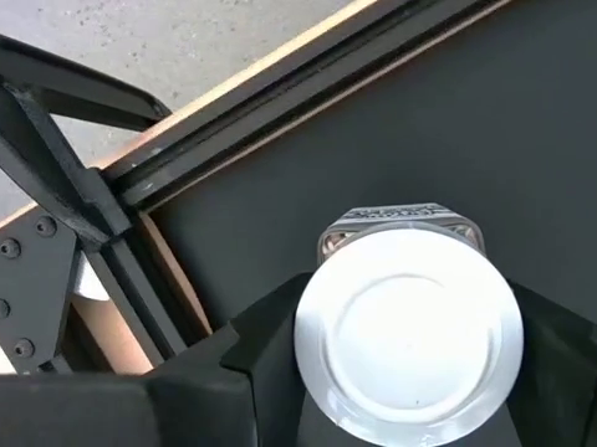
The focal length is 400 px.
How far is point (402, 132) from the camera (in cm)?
17.3
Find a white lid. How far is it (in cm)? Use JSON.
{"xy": [408, 340], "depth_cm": 8.0}
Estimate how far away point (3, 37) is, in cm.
17.4
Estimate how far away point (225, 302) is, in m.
0.19
